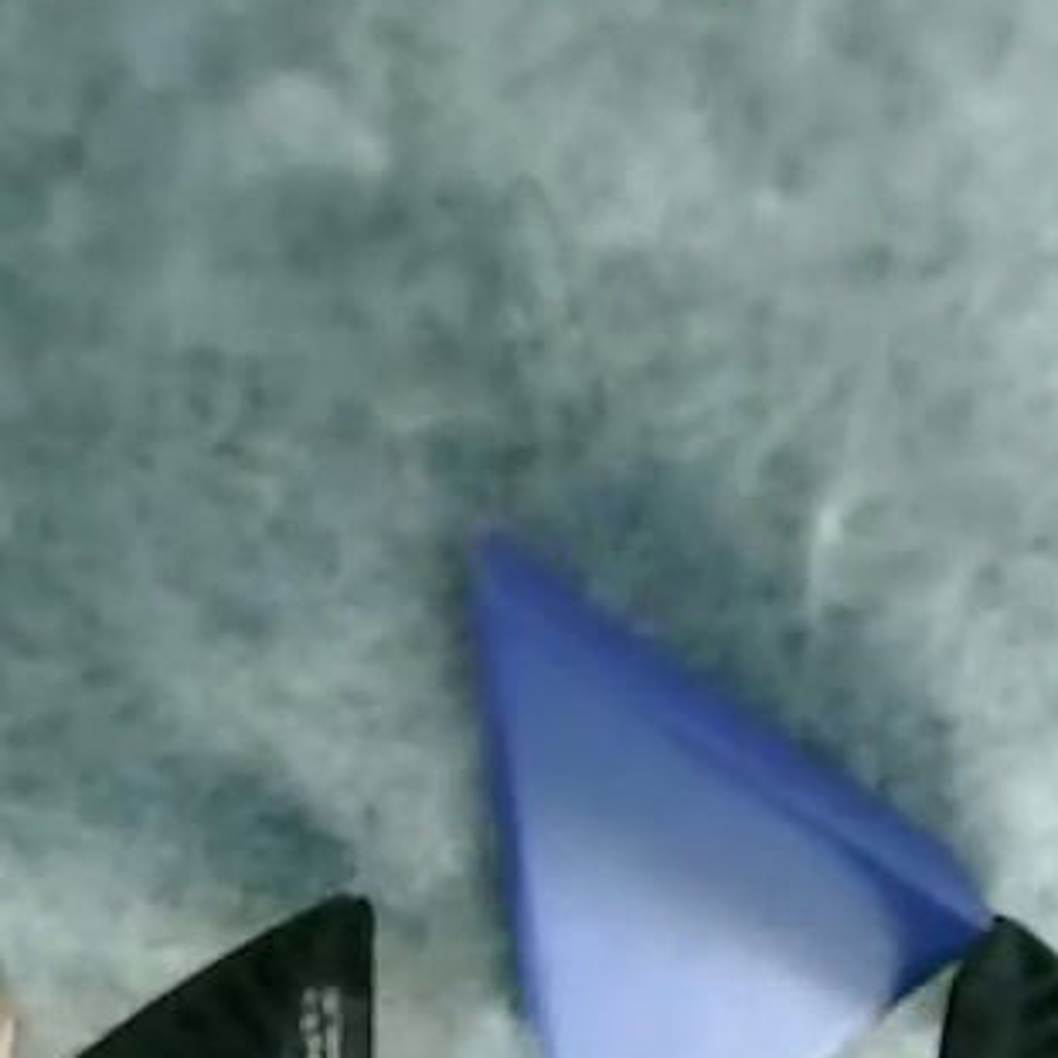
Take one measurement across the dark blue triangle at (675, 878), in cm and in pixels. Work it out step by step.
Actual size ~ 3.2 cm
Opposite edges: (513, 903), (937, 840)
Size in pixels = sqrt((937 - 513)**2 + (903 - 840)**2) = 429 px
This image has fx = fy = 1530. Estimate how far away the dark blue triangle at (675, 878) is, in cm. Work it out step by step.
Depth = focal length * actual size / size in pixels = 1530 * 3.2 / 429 = 11.4 cm
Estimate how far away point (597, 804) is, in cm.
10.9
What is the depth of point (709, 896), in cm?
11.2
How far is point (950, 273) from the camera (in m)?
0.09
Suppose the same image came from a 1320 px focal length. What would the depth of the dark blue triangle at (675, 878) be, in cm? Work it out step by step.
Depth = focal length * actual size / size in pixels = 1320 * 3.2 / 429 = 9.8 cm
